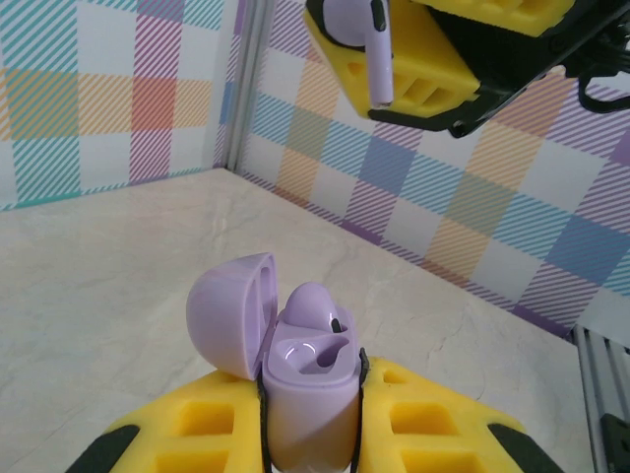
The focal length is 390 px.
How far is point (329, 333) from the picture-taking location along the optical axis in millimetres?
87

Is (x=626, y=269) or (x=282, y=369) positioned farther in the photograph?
(x=626, y=269)

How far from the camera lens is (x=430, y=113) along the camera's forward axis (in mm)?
139

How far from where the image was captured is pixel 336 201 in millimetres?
794

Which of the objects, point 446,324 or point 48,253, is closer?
point 48,253

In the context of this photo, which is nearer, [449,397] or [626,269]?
[449,397]

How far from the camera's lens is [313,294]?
0.308 feet

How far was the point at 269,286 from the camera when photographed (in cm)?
9.4

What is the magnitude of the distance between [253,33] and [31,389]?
693 millimetres

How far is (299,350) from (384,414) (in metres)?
0.03

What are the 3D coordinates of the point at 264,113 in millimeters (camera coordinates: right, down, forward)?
(-96, -264, 822)

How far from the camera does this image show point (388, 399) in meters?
0.07

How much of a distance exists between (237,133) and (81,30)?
36.6 cm

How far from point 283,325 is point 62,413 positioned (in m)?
0.29

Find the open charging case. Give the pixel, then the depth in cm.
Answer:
(305,374), 7.2 cm

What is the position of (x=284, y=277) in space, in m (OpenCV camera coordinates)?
(-0.033, 0.054, 0.525)

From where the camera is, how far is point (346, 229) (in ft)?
2.62

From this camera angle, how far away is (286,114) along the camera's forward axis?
79.6cm
